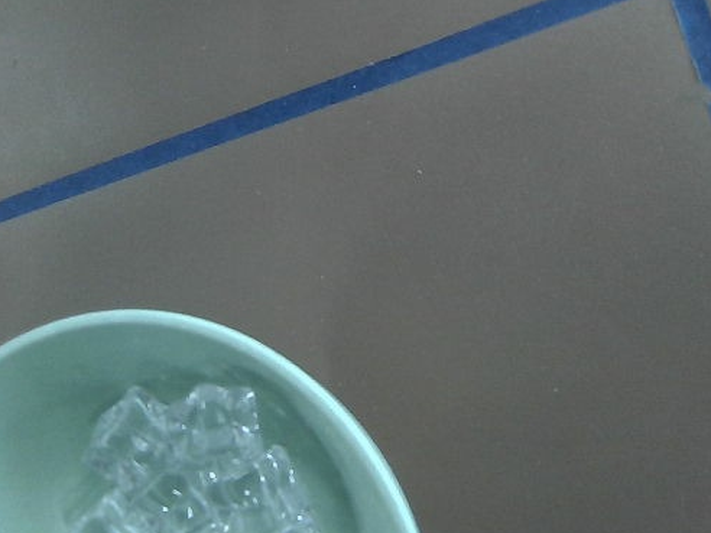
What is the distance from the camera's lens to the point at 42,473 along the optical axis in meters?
0.198

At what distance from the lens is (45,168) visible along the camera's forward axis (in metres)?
0.295

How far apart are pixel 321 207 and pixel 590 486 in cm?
13.2

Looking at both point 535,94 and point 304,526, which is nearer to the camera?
point 304,526

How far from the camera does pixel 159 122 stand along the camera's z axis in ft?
0.908

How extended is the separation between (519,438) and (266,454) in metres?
0.083

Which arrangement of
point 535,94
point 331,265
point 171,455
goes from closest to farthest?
1. point 171,455
2. point 535,94
3. point 331,265

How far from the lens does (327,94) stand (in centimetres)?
25.2

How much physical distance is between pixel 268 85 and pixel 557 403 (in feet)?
0.521

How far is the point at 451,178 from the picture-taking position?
234mm

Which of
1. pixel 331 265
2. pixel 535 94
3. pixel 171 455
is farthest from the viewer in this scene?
pixel 331 265

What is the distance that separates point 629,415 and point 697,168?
81mm

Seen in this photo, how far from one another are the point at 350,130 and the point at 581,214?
8.9cm

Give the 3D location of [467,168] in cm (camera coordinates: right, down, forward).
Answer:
(3.9, -3.4, 23.2)

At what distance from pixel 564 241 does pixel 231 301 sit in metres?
0.125

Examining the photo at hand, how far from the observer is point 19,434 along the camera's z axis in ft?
0.638

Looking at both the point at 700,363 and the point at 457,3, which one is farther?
the point at 457,3

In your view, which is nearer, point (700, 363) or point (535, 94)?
point (700, 363)

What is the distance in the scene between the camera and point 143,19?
0.283m

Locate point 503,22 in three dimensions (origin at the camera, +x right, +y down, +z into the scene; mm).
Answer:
(52, -86, 231)

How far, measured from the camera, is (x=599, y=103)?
21.8cm

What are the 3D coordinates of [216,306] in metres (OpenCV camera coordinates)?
(-0.054, 0.016, 0.262)

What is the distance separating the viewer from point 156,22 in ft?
0.922
